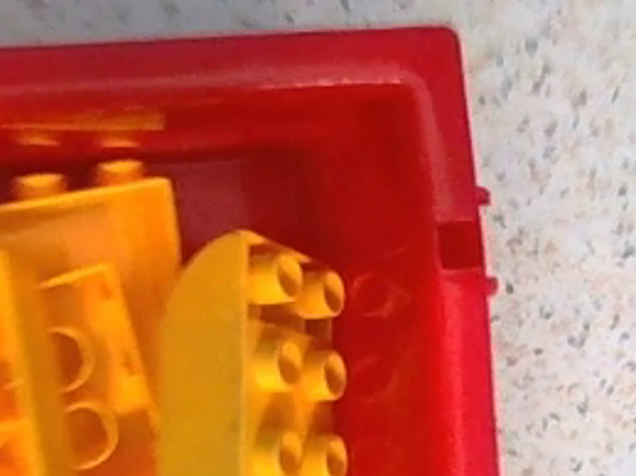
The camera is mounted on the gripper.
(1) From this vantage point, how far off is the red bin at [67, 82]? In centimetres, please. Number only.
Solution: 13.8
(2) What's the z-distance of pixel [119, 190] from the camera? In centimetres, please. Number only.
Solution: 18.1
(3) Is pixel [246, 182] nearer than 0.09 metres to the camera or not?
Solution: No
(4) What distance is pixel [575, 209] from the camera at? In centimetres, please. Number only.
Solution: 24.5
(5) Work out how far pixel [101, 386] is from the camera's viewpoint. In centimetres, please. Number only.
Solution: 18.6
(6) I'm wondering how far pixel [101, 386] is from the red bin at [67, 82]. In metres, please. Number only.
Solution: 0.070
